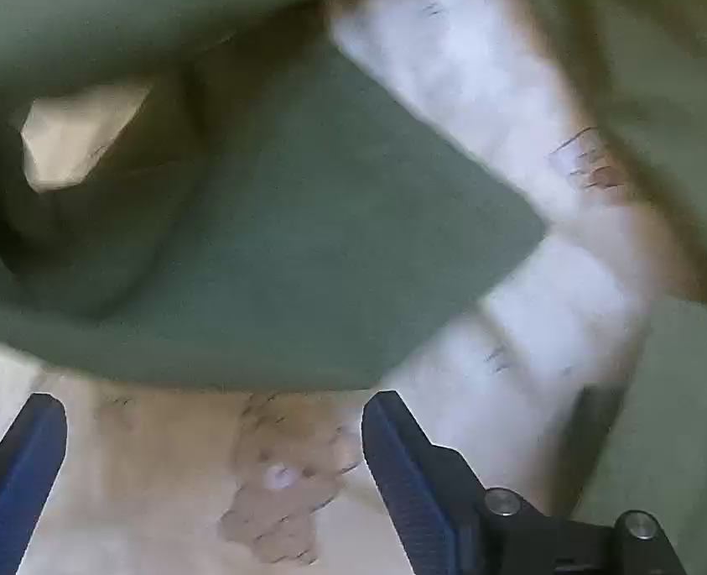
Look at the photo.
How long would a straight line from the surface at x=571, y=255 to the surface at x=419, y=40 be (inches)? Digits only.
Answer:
5.2
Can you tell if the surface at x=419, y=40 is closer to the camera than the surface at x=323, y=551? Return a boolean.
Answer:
False
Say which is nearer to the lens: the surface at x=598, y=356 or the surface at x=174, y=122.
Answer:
surface at x=598, y=356
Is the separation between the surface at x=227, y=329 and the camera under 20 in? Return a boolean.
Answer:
True
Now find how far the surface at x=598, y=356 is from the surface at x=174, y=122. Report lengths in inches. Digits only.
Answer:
9.5
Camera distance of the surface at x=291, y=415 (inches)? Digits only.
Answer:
8.2
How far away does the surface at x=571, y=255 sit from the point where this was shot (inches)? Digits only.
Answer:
7.6
